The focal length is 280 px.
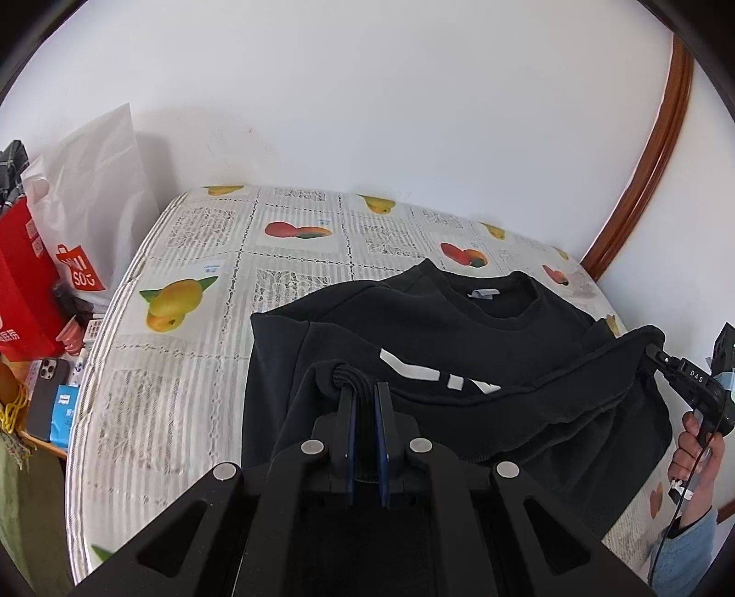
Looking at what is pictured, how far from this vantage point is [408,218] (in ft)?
1.355

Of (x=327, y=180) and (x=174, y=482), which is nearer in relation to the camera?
(x=174, y=482)

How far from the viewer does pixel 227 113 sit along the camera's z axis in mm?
281

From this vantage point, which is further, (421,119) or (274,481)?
(421,119)

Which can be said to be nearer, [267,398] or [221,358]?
[267,398]

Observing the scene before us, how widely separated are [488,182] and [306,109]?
1.089 ft

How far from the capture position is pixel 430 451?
7.3cm

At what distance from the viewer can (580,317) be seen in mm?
340

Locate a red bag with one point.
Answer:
(22, 284)

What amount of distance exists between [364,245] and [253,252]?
13.2 centimetres

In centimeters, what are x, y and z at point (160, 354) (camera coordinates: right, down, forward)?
(-16.0, 3.0, 18.2)

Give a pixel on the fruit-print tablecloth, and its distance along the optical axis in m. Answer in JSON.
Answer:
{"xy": [192, 257], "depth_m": 0.254}

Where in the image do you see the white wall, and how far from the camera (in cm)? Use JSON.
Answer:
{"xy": [368, 92], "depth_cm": 29.7}

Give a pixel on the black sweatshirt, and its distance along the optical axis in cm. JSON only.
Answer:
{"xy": [414, 321], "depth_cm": 24.4}

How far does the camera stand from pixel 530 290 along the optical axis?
0.325m

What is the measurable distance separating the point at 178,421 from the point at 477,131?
1.722ft

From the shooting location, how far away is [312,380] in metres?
0.133

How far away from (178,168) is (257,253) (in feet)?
0.775

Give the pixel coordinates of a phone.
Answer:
(48, 395)

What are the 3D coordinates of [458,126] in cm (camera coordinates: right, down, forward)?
(15.2, -29.8, 34.6)

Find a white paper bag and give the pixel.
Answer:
(98, 193)

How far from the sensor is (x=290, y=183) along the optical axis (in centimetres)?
38.7

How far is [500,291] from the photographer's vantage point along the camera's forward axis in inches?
12.83
